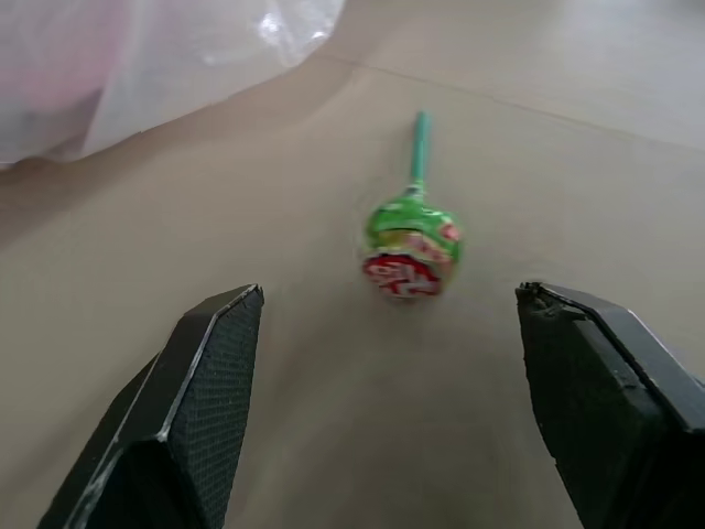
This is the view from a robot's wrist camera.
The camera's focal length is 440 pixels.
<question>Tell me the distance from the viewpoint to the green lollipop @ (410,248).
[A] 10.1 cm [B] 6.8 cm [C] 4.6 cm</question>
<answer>A</answer>
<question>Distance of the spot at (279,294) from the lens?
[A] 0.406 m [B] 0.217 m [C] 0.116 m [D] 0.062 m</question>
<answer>C</answer>
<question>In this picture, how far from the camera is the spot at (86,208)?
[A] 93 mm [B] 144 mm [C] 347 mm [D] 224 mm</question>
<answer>B</answer>
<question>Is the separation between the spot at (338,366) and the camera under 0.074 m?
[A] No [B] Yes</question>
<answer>A</answer>
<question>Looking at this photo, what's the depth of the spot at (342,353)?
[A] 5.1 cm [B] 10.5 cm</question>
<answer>B</answer>
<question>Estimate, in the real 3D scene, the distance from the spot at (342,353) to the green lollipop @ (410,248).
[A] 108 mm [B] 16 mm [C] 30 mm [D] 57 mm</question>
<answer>C</answer>
